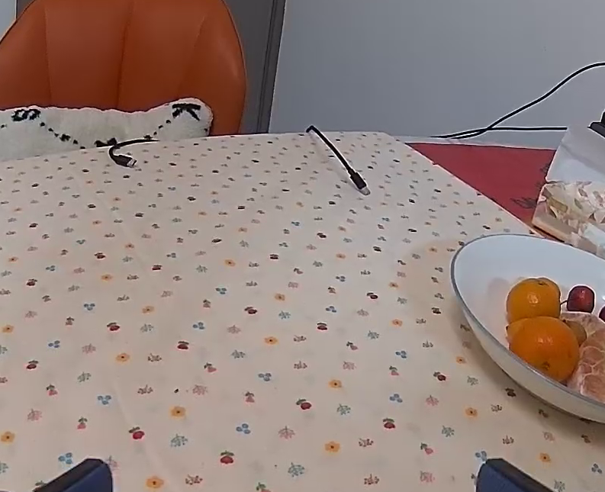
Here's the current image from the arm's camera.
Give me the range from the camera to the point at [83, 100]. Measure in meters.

0.961 meters

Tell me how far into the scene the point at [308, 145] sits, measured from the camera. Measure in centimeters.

67.7 centimeters

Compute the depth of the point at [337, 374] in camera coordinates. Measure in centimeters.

31.6 centimeters

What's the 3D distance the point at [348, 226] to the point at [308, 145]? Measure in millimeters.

217 millimeters

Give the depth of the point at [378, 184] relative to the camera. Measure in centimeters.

58.9 centimeters

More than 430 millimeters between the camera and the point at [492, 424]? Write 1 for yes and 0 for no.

0

